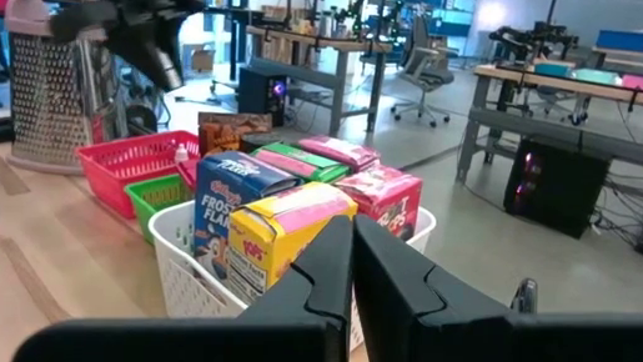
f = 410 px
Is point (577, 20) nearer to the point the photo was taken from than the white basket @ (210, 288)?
no
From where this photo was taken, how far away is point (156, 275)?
~368 mm
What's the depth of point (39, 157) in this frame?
~536 mm
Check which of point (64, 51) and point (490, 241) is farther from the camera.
point (490, 241)
